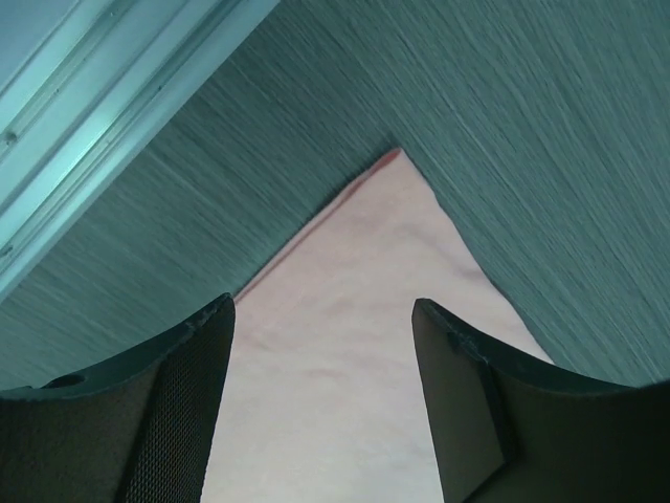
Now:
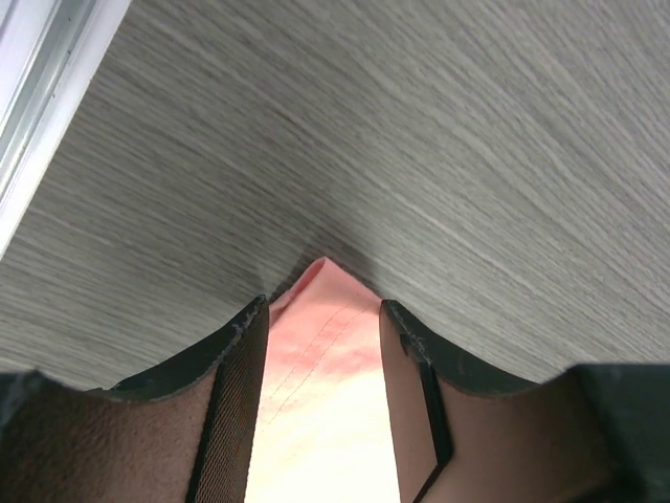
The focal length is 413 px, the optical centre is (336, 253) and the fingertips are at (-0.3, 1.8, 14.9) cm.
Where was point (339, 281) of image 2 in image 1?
[405, 172]
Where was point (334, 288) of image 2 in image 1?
[400, 176]
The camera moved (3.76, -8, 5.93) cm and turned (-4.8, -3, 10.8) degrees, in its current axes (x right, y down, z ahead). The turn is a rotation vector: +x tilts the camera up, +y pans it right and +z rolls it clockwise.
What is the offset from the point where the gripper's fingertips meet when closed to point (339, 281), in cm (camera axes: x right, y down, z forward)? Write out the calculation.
Match in image 1: (405, 172)
Lens distortion: small
Without the rotation = (405, 172) rotated by (4.8, 3, -10.8) degrees = (409, 121)
Shift in y = 121 - 281 = -160 px
Pixels from centre = 121 - 253 = -132 px
Depth = (focal length · move down - pixels from centre · move ahead) / shift = (413 · (-8) - (-132) · 5.93) / (-160) = (-3304 - (-782.76)) / (-160) = -2521.24 / (-160) = 15.8 cm
Right of the camera = (x - centre x) · depth / focal length = (339 - 336) · 15.8 / 413 = 0.1 cm
Down from the camera = (y - centre y) · depth / focal length = (281 - 253) · 15.8 / 413 = 1.1 cm
From the fingertips = (right, down, depth) - fingertips = (0.1, 1.1, 15.8) - (-0.3, 1.8, 14.9) = (0.4, -0.7, 0.9) cm
Between the fingers? maybe
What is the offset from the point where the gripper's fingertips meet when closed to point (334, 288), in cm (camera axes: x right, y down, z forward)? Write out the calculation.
Match in image 1: (400, 176)
Lens distortion: small
Without the rotation = (400, 176) rotated by (4.8, 3, -10.8) degrees = (404, 126)
Shift in y = 126 - 288 = -162 px
Pixels from centre = 126 - 253 = -127 px
Depth = (focal length · move down - pixels from centre · move ahead) / shift = (413 · (-8) - (-127) · 5.93) / (-162) = (-3304 - (-753.11)) / (-162) = -2550.89 / (-162) = 15.7 cm
Right of the camera = (x - centre x) · depth / focal length = (334 - 336) · 15.7 / 413 = -0.1 cm
Down from the camera = (y - centre y) · depth / focal length = (288 - 253) · 15.7 / 413 = 1.3 cm
From the fingertips = (right, down, depth) - fingertips = (-0.1, 1.3, 15.7) - (-0.3, 1.8, 14.9) = (0.2, -0.5, 0.8) cm
Between the fingers? maybe
